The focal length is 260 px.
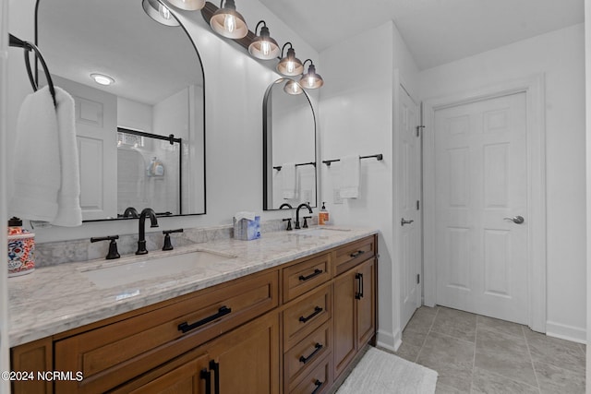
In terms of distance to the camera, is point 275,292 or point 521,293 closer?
point 275,292

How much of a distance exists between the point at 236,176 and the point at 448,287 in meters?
2.47

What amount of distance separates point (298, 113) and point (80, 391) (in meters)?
2.05

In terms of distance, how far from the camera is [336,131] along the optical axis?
2.35 metres

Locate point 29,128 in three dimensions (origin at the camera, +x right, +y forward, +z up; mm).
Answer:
(-821, 797, 211)

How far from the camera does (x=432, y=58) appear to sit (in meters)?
2.60

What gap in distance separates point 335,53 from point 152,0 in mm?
1564

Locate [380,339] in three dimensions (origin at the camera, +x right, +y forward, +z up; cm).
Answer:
(68, 205, -112)

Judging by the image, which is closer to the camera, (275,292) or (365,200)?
(275,292)

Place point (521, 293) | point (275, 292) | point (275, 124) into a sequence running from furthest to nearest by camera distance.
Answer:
1. point (521, 293)
2. point (275, 124)
3. point (275, 292)

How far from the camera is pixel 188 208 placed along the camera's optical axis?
4.58 ft

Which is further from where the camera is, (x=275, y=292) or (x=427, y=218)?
(x=427, y=218)

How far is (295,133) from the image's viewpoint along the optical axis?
2.16 m

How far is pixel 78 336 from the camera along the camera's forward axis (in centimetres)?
56

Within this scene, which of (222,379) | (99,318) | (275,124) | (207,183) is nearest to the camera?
(99,318)

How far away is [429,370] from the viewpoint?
1.72m

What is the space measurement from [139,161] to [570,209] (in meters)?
3.09

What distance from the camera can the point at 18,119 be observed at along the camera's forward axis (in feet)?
2.75

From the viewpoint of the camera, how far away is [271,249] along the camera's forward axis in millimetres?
1257

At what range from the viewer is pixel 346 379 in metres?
1.64

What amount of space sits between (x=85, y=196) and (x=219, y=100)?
34.3 inches

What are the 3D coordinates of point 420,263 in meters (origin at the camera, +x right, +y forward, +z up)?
(1.35, 2.79, -0.72)

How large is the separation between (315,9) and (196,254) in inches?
74.8
